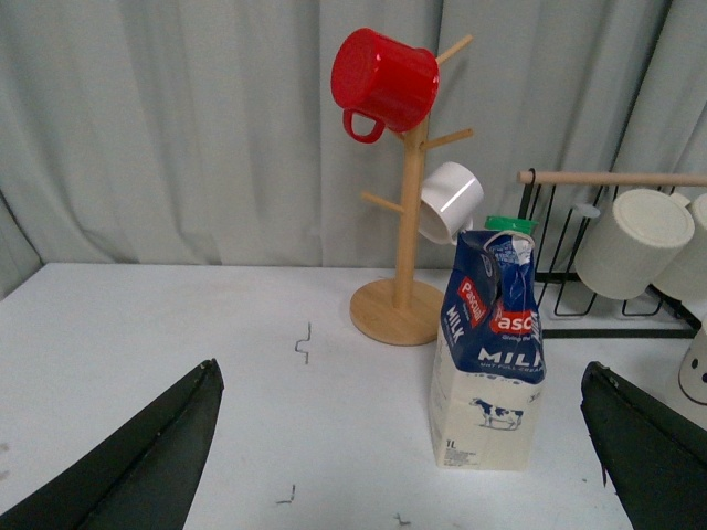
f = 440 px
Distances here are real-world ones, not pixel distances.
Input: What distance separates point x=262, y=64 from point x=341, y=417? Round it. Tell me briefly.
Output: 37 cm or so.
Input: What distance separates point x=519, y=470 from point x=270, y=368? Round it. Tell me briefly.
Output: 25 cm or so.
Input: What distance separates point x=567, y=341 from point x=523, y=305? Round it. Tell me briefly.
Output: 28 cm or so.
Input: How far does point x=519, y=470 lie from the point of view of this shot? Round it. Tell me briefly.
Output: Its depth is about 36 cm.
